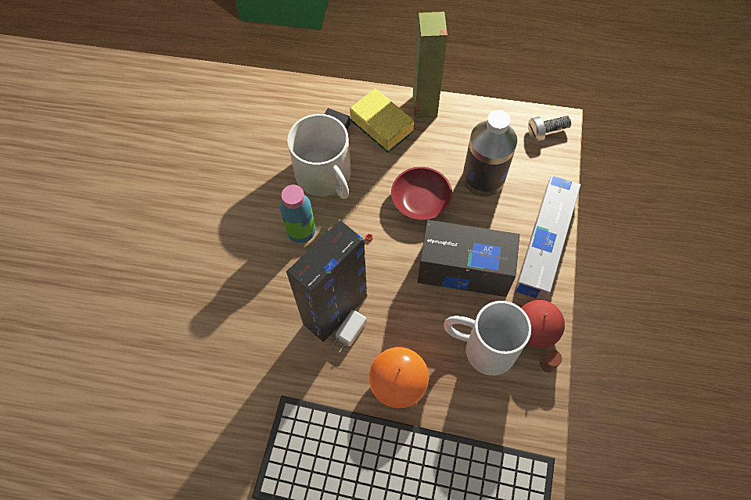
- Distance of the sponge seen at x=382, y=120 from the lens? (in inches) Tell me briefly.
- Roughly 41.1 inches.
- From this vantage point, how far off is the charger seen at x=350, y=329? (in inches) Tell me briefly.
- Close to 36.0 inches.
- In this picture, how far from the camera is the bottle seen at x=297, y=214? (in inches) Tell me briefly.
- Maybe 36.2 inches.
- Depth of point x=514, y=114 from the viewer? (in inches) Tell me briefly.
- About 42.8 inches from the camera.
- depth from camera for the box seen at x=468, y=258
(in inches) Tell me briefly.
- Roughly 35.3 inches from the viewpoint.
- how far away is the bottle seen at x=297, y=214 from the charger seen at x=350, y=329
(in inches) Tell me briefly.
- Around 6.8 inches.
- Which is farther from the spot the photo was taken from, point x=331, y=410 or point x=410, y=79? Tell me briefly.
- Point x=410, y=79, I'd say.
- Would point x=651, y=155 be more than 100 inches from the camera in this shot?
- no
